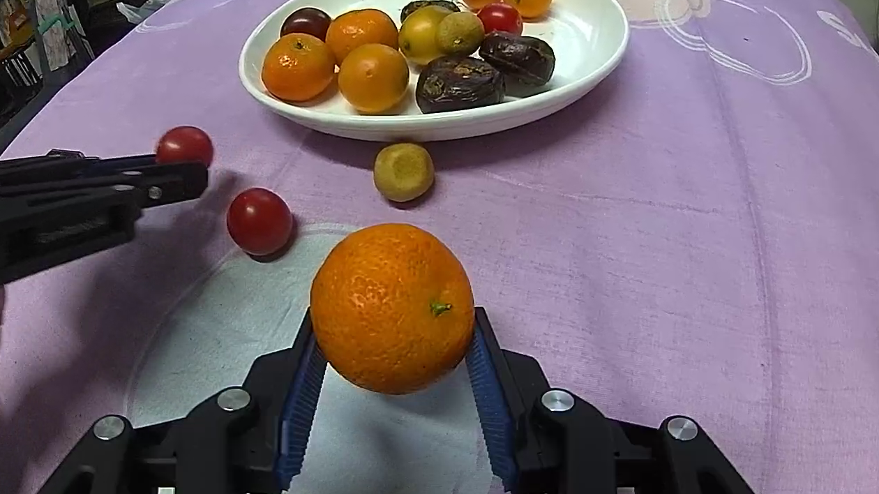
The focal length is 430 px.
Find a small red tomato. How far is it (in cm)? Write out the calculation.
Position in the image: (261, 221)
Edges: (235, 197), (284, 246)
Size in pixels = √((284 - 235)² + (246 - 197)²) = 69 px
Actual size ≈ 3.1 cm
Distance from the camera = focal length × actual size / size in pixels = 430 × 3.1 / 69 = 19.3 cm
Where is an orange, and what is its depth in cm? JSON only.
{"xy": [388, 294], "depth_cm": 10.0}
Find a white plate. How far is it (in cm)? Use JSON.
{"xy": [587, 32], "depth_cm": 25.3}
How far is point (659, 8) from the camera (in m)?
0.276
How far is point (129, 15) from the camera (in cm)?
103.5
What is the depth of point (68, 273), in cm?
20.8
